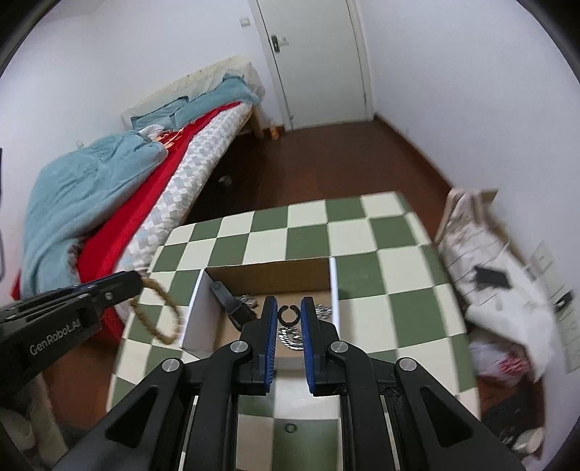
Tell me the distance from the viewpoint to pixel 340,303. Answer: 11 inches
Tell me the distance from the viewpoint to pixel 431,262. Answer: 12 inches
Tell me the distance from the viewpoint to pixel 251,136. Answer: 83 inches
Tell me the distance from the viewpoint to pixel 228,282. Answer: 12 inches
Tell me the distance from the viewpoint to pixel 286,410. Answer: 8 inches
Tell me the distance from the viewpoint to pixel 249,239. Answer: 16 inches
